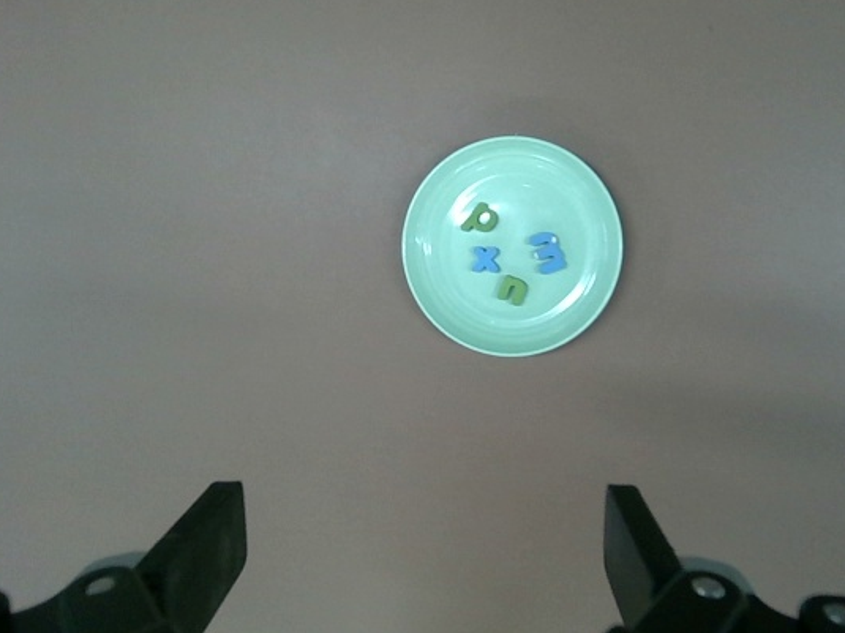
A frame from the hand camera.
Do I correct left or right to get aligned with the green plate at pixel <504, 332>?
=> Right
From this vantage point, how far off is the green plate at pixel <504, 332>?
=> 578 millimetres
